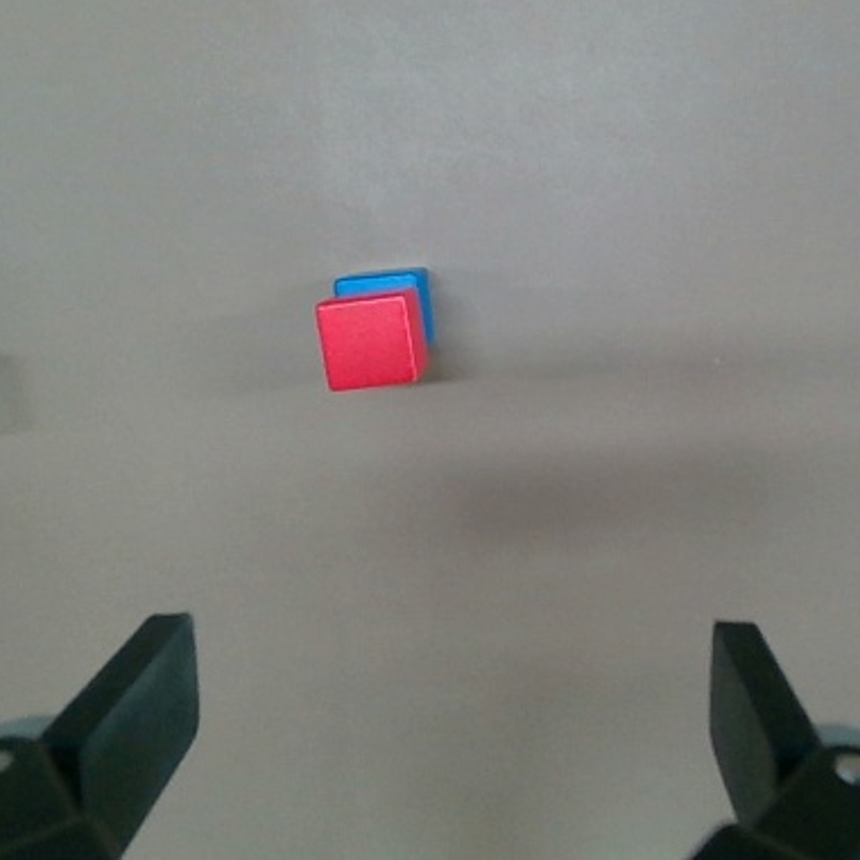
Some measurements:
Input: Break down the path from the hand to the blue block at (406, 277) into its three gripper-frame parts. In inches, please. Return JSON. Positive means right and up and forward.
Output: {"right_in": -2.1, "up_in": 1.7, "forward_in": 14.3}
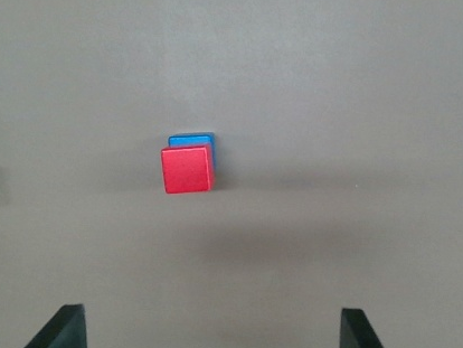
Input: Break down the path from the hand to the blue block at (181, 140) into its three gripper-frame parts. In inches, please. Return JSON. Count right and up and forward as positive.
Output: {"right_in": -2.4, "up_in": 1.6, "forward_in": 13.8}
